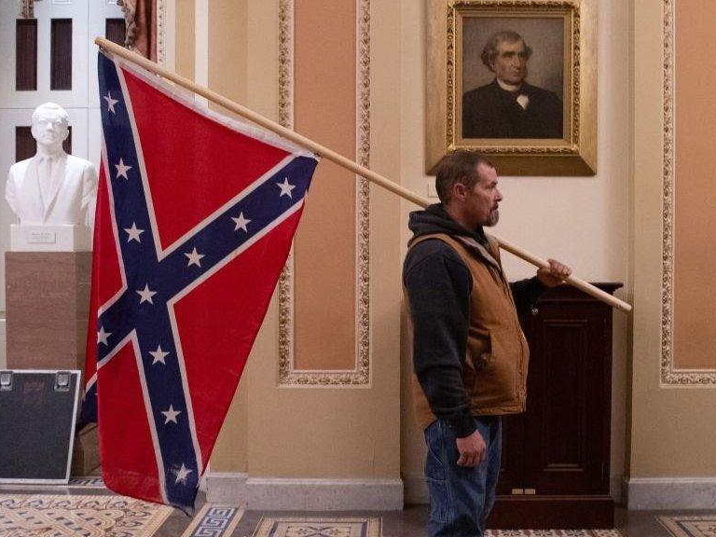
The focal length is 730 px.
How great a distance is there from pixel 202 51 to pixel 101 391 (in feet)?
7.57

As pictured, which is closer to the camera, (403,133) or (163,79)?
(163,79)

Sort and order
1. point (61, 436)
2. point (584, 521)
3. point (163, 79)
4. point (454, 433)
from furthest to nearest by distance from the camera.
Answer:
point (61, 436) → point (584, 521) → point (163, 79) → point (454, 433)

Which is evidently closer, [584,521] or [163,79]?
[163,79]

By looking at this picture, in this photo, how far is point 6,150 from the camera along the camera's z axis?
17.3 ft

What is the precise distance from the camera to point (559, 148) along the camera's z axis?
3858mm

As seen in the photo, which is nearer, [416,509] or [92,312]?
[92,312]

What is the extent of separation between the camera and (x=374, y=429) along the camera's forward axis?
149 inches

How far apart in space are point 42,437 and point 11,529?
2.89ft

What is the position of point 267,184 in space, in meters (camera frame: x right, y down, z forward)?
(-0.29, -0.27, 2.30)

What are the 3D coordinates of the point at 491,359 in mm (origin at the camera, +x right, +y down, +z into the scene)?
(385, 262, 2101)

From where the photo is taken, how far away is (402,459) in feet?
12.9

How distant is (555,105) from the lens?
12.7 feet

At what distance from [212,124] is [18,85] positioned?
3.74 metres

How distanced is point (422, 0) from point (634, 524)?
114 inches

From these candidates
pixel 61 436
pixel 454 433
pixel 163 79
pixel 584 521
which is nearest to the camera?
pixel 454 433

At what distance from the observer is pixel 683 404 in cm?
384

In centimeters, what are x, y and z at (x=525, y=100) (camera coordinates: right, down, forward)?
(88, -89, 385)

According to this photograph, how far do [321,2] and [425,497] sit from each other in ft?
8.75

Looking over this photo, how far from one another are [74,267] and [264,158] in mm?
2483

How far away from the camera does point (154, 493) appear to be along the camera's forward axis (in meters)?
2.19

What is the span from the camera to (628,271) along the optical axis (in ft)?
12.7

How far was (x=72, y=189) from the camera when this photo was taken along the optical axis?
438 centimetres
